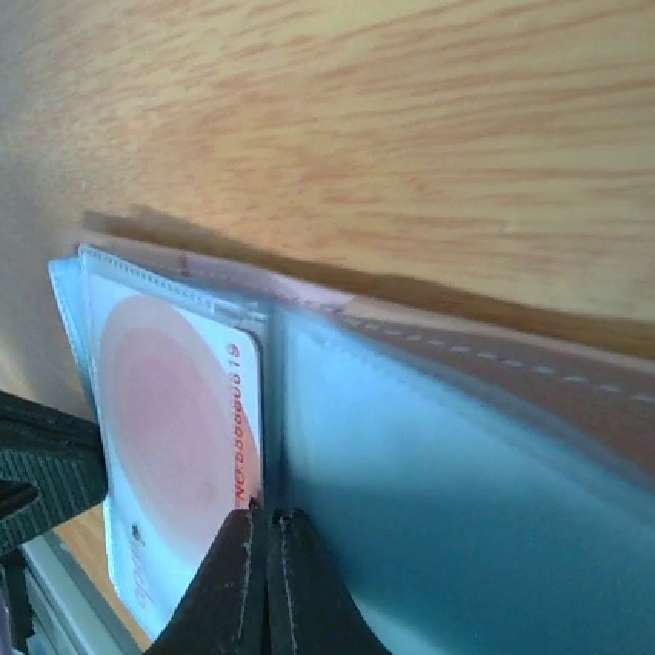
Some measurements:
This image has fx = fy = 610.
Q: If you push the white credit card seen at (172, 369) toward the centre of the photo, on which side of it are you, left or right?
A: Left
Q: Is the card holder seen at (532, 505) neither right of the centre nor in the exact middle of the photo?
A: No
